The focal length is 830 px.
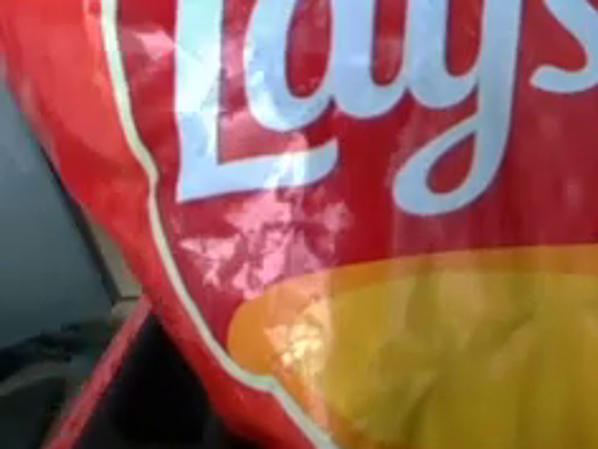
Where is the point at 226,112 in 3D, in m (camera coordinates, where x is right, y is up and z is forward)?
(-0.005, 0.009, 0.064)

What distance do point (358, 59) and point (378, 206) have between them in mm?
11

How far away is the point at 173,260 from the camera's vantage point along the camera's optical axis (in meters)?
0.070

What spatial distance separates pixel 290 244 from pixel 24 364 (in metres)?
0.608

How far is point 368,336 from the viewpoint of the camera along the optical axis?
66 millimetres

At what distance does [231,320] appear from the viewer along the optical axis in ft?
0.226

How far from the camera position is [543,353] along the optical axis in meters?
0.067

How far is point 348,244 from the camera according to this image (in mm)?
65

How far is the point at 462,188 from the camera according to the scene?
65mm

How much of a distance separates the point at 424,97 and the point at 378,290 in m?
0.016

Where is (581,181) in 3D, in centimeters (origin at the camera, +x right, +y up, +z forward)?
(2.3, 0.3, 6.6)

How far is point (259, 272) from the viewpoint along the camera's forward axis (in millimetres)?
67

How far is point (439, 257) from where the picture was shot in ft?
0.214

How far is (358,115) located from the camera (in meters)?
0.063

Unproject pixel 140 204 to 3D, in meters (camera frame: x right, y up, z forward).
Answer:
(-0.013, 0.002, 0.069)

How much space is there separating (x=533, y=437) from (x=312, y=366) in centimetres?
1.9

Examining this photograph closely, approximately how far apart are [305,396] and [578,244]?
2.6 centimetres
